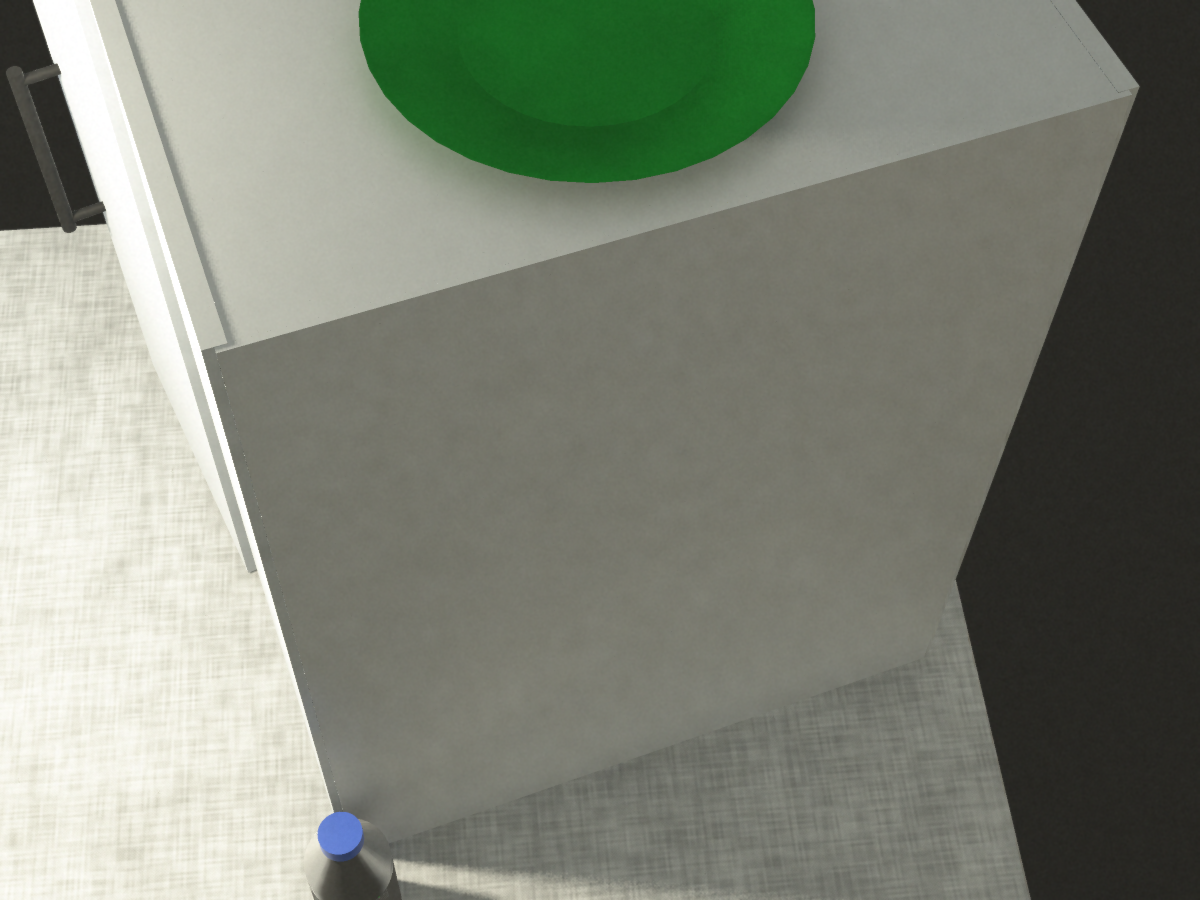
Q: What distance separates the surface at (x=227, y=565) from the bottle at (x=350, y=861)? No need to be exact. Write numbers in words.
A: thirty-seven centimetres
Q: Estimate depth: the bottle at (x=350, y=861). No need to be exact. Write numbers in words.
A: one hundred twenty centimetres
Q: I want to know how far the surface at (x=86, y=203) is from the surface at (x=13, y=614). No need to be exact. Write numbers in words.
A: one hundred fifty centimetres
